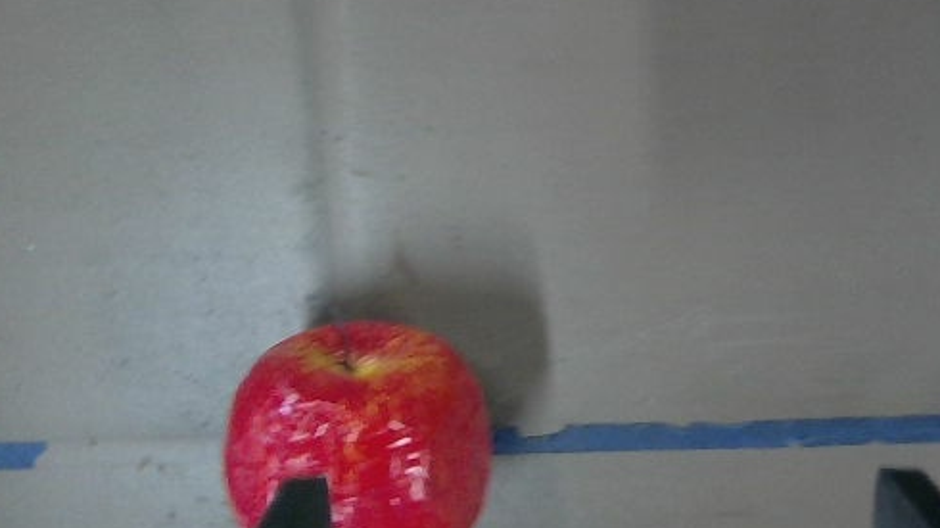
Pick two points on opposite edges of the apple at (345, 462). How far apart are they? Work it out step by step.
Physical size: about 7.5 cm
Endpoints: (225, 462), (490, 462)
Size in the image = 490 - 225 = 265 px
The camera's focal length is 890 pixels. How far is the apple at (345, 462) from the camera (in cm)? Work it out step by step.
Depth = focal length * physical size / size in the image = 890 * 7.5 / 265 = 25.2 cm
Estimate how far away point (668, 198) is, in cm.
29.2
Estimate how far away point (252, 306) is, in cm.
30.2
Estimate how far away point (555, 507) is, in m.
0.309
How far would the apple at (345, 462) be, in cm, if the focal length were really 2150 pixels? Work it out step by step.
Depth = focal length * physical size / size in the image = 2150 * 7.5 / 265 = 60.8 cm
